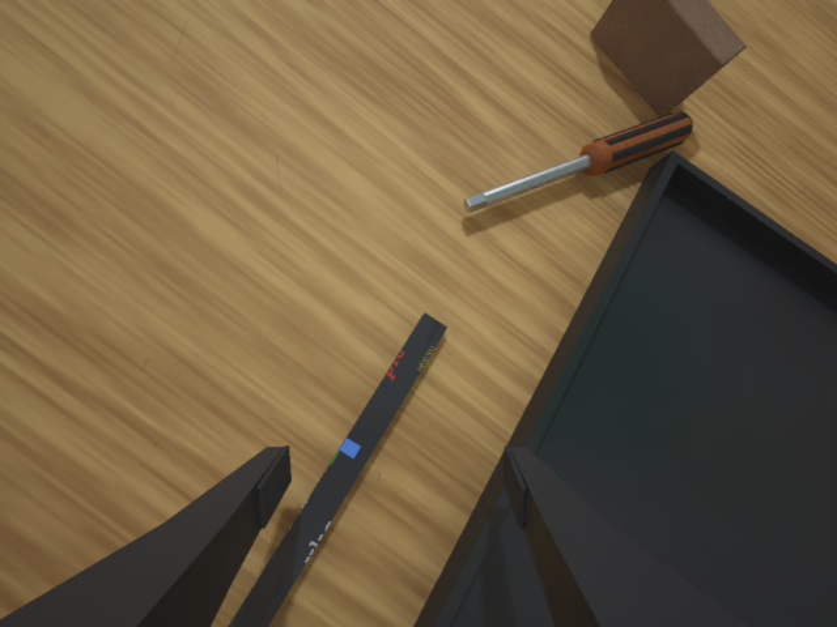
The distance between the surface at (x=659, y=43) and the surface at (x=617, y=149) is 70 mm.
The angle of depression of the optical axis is 76 degrees.
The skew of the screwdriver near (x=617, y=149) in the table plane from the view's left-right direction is 25 degrees.
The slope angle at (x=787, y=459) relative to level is 0 degrees.
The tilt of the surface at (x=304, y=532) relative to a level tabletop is 0 degrees.
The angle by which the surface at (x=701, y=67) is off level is 90 degrees.
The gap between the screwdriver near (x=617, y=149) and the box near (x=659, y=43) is 5 mm.
